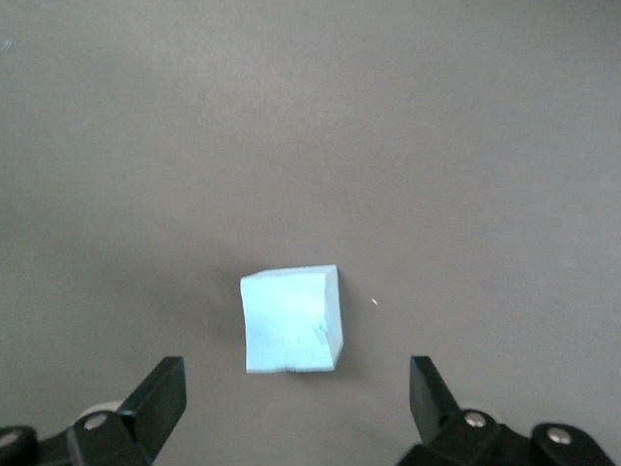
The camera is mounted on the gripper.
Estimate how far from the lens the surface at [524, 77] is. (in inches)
11.1 in or so.
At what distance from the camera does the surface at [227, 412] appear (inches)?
It's roughly 12.6 in from the lens.
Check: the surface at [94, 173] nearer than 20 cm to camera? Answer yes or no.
No.
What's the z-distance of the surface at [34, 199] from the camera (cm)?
Roughly 34.9 cm.
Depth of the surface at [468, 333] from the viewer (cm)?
It's about 28.9 cm away.
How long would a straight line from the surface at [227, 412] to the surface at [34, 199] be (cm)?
Roughly 25.9 cm.
